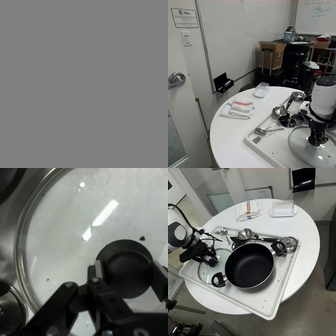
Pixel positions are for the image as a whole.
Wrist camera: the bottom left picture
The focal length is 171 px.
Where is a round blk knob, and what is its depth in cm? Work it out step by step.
Location: (129, 270)
Edge pixels: (117, 240), (138, 296)
Size in the image = sqrt((138 - 117)^2 + (296 - 240)^2) = 60 px
Real size: about 5.3 cm
Depth = focal length * real size / size in the image = 171 * 5.3 / 60 = 15.1 cm
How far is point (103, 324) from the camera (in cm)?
10.2
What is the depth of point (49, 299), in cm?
10.3
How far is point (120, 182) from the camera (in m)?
0.19
